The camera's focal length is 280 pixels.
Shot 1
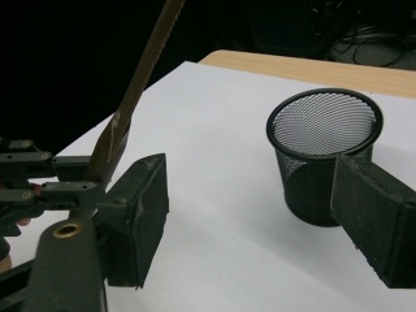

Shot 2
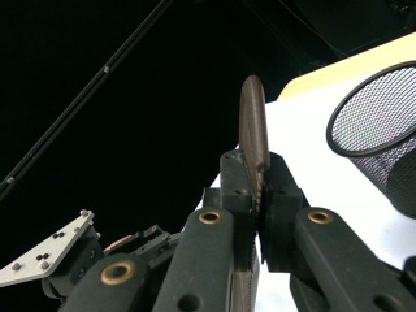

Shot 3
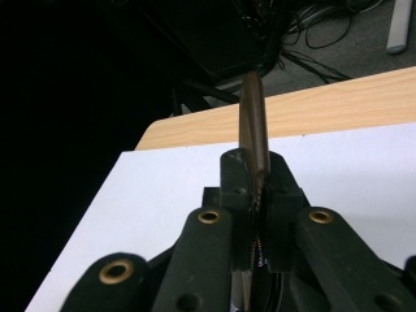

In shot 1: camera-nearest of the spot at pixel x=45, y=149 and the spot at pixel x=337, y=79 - the spot at pixel x=337, y=79
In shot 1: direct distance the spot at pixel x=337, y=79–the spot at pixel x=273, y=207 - 27.3 cm
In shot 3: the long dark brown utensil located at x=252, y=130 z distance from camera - 8.8 cm
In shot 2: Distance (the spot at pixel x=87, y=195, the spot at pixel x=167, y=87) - 57.4 cm
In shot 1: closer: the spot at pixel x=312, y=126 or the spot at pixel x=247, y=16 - the spot at pixel x=312, y=126
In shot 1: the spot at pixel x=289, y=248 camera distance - 26.0 cm
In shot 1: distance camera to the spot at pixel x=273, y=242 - 27.0 cm
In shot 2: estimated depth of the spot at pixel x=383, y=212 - 25.7 cm
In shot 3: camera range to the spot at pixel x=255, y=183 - 8.7 cm
